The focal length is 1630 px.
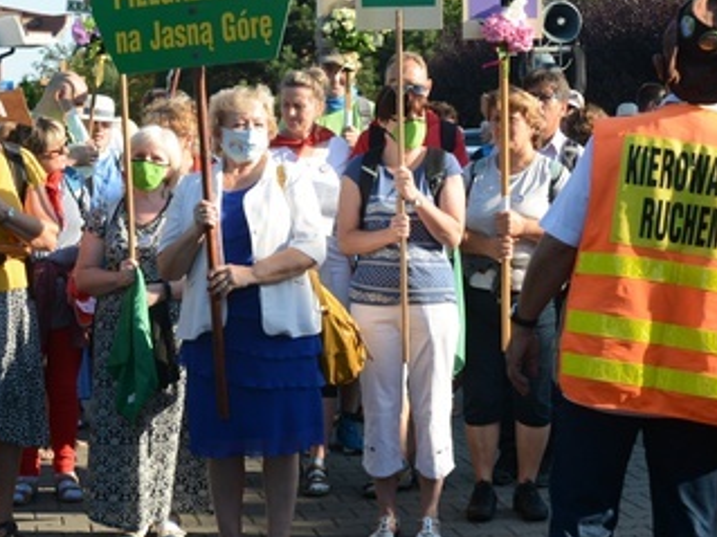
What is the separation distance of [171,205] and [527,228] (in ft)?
6.12

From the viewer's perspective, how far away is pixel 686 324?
471 centimetres

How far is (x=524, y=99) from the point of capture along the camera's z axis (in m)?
8.07

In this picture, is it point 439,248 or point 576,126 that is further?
point 576,126

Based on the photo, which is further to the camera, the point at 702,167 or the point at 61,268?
the point at 61,268

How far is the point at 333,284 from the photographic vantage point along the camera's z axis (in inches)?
354

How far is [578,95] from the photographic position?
33.7 ft

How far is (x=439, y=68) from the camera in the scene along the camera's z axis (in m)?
44.9

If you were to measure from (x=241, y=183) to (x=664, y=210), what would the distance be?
8.27 feet

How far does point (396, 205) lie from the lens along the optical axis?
294 inches

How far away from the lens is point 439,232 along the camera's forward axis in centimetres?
744

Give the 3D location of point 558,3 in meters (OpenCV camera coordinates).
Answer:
(1.94, -2.58, 15.80)

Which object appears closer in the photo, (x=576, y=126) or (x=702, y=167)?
(x=702, y=167)

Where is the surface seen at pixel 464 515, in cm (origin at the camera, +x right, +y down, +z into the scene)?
(51, 120, 802)

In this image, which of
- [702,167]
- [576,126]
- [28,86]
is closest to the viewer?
[702,167]

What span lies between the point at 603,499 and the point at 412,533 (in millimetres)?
2870

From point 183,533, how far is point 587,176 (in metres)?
3.44

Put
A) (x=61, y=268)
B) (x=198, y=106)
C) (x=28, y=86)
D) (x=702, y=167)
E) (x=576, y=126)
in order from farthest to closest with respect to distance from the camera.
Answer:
(x=28, y=86)
(x=576, y=126)
(x=61, y=268)
(x=198, y=106)
(x=702, y=167)

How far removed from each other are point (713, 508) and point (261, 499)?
3934 mm

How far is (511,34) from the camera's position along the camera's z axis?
796cm

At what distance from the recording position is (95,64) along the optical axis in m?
8.79

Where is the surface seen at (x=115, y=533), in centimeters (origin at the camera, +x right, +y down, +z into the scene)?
(-114, 124, 767)

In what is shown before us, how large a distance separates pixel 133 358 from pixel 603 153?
2.76 meters
